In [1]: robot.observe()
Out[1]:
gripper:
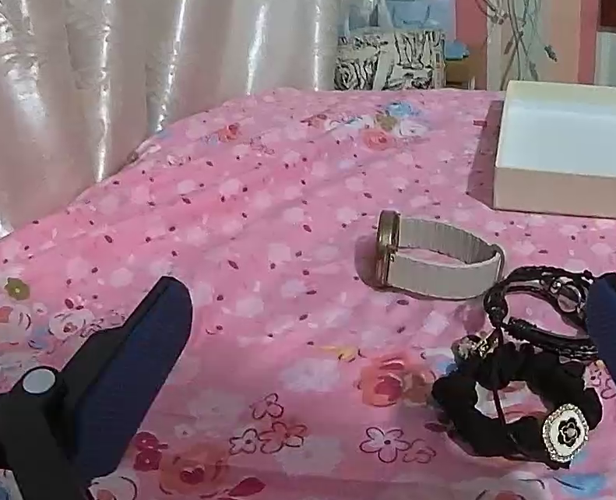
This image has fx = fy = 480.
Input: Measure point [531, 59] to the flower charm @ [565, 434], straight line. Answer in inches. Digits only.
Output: 45
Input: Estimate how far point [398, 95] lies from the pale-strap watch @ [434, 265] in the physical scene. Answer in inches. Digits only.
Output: 15
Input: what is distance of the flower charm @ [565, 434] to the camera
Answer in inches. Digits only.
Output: 6
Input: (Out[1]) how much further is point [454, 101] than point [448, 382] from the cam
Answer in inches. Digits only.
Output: 13
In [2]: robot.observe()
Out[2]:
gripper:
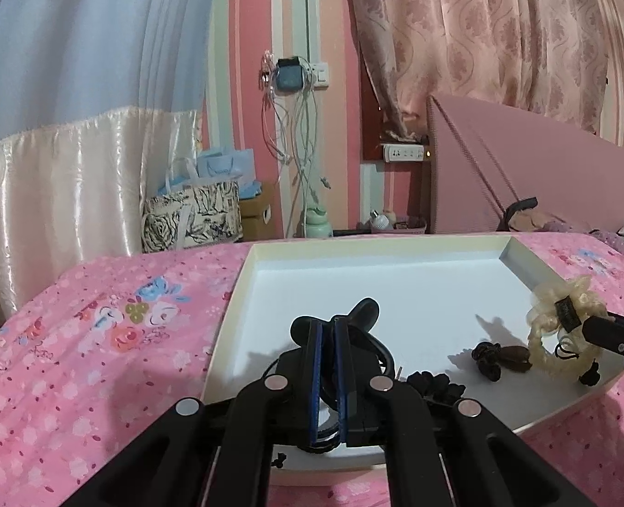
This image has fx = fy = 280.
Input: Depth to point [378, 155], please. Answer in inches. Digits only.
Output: 37
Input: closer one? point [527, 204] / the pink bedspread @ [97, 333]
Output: pink bedspread @ [97, 333]
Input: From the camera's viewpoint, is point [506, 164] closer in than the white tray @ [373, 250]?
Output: No
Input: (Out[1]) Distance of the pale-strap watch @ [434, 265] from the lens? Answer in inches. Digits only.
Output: 10
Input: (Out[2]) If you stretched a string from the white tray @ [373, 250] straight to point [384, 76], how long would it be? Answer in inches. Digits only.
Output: 29
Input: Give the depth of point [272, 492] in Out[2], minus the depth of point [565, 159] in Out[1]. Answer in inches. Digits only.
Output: -10
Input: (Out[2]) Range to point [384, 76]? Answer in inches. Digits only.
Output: 30
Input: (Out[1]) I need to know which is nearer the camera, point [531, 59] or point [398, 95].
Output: point [398, 95]
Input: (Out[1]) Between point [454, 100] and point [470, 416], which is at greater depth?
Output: point [454, 100]
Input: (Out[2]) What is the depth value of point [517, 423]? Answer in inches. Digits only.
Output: 5
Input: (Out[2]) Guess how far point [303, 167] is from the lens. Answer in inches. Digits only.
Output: 38
